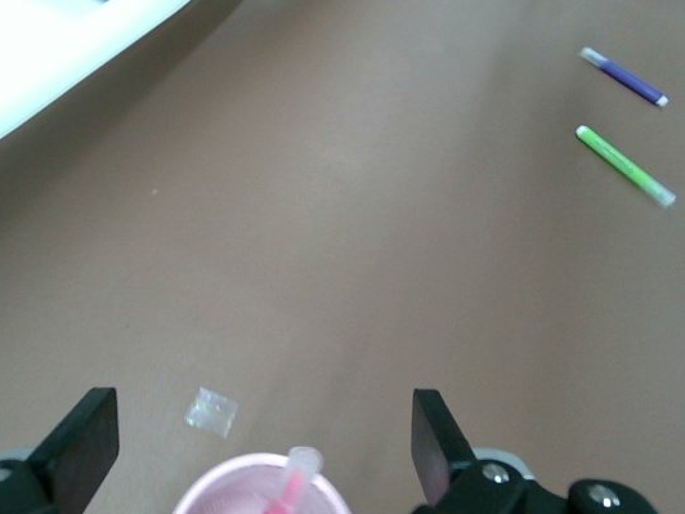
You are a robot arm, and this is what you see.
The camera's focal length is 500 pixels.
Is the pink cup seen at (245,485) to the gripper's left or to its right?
left
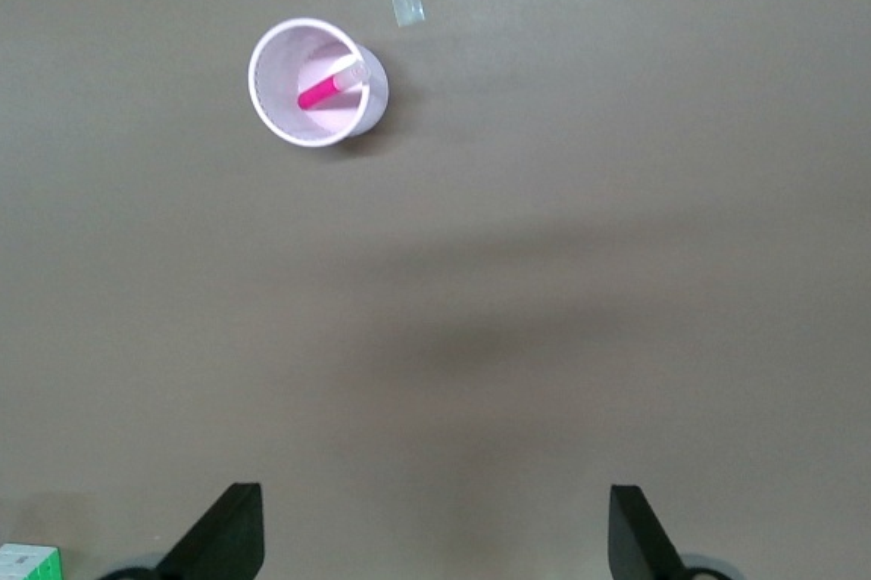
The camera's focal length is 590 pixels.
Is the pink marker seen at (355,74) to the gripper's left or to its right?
left
